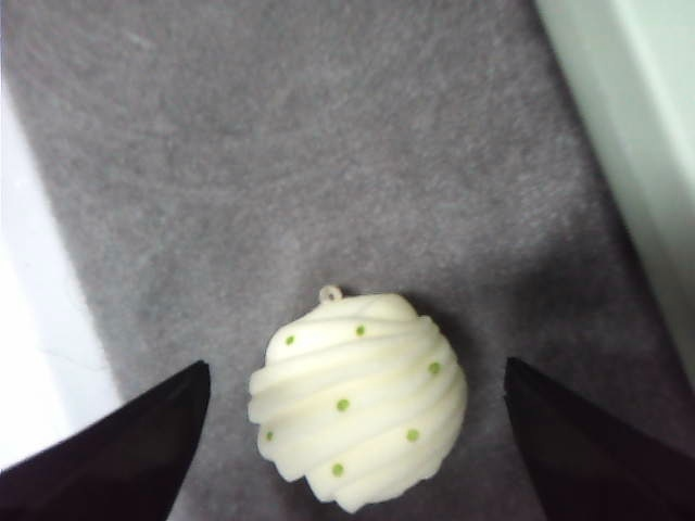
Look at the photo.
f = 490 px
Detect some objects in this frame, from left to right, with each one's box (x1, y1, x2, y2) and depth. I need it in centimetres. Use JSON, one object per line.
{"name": "cream swirl ornament", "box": [249, 287, 467, 512], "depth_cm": 11.3}
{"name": "pale green box", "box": [536, 0, 695, 386], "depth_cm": 9.8}

